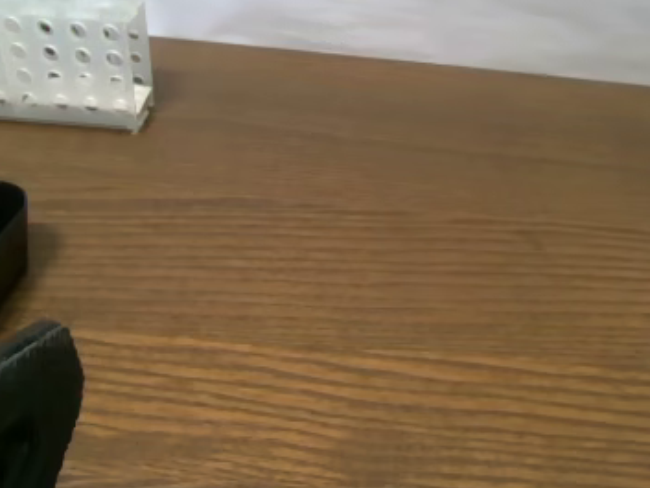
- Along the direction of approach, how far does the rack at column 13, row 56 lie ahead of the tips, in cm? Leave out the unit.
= 33.8
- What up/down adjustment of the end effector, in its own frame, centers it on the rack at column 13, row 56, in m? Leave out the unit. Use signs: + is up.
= -0.054
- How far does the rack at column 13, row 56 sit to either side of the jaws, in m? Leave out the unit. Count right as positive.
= -0.258
